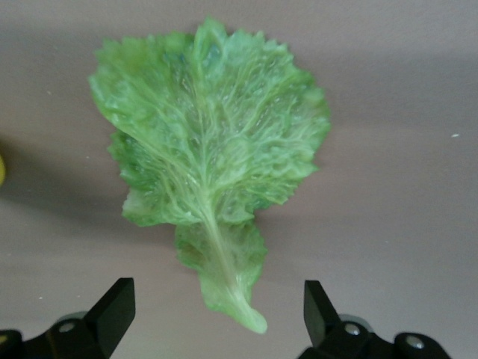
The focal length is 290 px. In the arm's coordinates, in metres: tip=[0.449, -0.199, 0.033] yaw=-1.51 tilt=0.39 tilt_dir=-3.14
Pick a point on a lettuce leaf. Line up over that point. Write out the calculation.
Lettuce leaf: pixel (221, 123)
Where the gripper would land: (222, 282)
Error right in the picture ≈ 0.001 m
Error up in the picture ≈ 0.088 m
Picture right, in the arm's axes = (cos(yaw), sin(yaw)) = (cos(-1.51), sin(-1.51)) = (0.061, -0.998)
Picture up, in the arm's axes = (-sin(yaw), cos(yaw)) = (0.998, 0.061)
Move = error right × picture right + error up × picture up = 0.001 × (0.061, -0.998) + 0.088 × (0.998, 0.061) = (0.088, 0.004) m
Goal = tip + move = (0.449, -0.199) + (0.088, 0.004) = (0.537, -0.195) m
Distance to move = √(0.088² + 0.004²) = 0.088 m
Lined up already (within 0.02 m)? 0.088 ≥ 0.02, so no
